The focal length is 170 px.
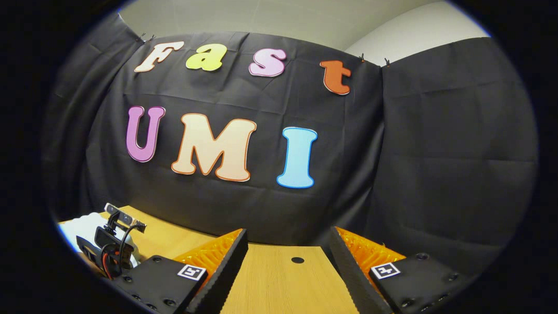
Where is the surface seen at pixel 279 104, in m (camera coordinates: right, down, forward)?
(-0.001, -0.294, 0.801)

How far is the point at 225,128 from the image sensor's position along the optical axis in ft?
2.415

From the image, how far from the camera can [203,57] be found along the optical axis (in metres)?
0.773

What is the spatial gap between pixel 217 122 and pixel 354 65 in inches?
38.40

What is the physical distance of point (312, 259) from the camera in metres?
0.626

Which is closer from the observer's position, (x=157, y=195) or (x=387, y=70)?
(x=157, y=195)

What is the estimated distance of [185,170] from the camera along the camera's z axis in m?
0.672

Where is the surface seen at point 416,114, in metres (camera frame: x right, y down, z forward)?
(0.713, -0.257, 0.634)

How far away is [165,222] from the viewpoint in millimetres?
670

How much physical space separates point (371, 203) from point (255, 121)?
2.609ft

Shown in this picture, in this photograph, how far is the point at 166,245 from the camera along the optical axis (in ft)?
1.614

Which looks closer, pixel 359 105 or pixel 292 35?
pixel 359 105

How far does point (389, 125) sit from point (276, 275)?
1023mm

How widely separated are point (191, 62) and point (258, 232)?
1123 millimetres

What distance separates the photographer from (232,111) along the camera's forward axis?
2.475 feet

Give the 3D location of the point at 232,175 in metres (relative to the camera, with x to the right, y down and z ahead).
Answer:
(-0.203, 0.091, 0.714)

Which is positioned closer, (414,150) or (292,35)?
(414,150)

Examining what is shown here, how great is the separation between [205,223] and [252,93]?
749mm

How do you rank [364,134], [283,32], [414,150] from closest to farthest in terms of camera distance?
[414,150] → [364,134] → [283,32]

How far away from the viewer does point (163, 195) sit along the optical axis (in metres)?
0.646

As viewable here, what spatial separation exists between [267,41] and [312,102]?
591 millimetres

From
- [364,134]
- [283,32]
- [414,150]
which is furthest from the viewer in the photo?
[283,32]

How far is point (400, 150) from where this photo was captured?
70.9cm
